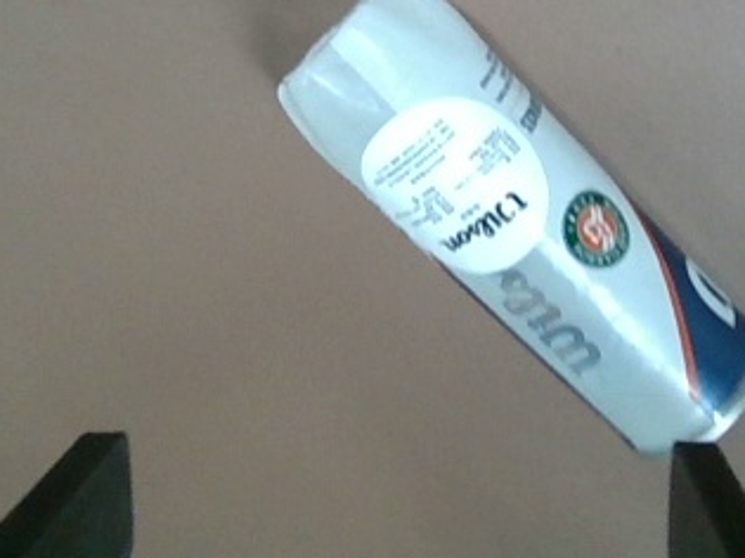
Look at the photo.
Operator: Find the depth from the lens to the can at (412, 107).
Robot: 31.7 centimetres
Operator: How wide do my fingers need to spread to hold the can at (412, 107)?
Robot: 6.7 centimetres
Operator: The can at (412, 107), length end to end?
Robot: 21.2 centimetres
